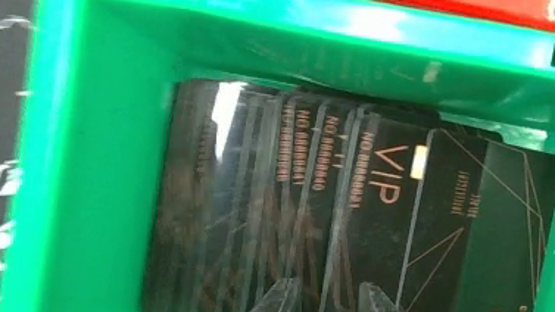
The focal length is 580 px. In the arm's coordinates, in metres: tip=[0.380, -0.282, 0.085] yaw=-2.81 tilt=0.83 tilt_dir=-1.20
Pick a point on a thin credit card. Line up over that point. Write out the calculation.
Thin credit card: at (520, 180)
Where the gripper would land: (334, 272)
Gap right in the picture ≈ 0.065 m
Gap up in the picture ≈ 0.032 m
Picture right, in the arm's axes = (cos(yaw), sin(yaw)) = (cos(-2.81), sin(-2.81)) = (-0.946, -0.326)
Picture up, in the arm's axes = (-sin(yaw), cos(yaw)) = (0.326, -0.946)
Move = gap right × picture right + gap up × picture up = 0.065 × (-0.946, -0.326) + 0.032 × (0.326, -0.946) = (-0.051, -0.051) m
Target = tip + move = (0.380, -0.282) + (-0.051, -0.051) = (0.329, -0.333) m
Distance to move = √((-0.051)² + (-0.051)²) = 0.072 m
Lined up before the move (within 0.02 m)? 0.072 ≥ 0.02, so no
